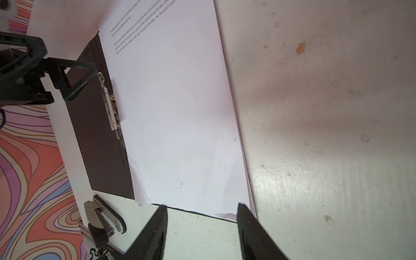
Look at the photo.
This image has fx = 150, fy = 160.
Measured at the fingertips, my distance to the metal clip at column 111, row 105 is 25.9 centimetres.
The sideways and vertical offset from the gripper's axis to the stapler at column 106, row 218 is 24.4 centimetres to the left and 27.8 centimetres down.
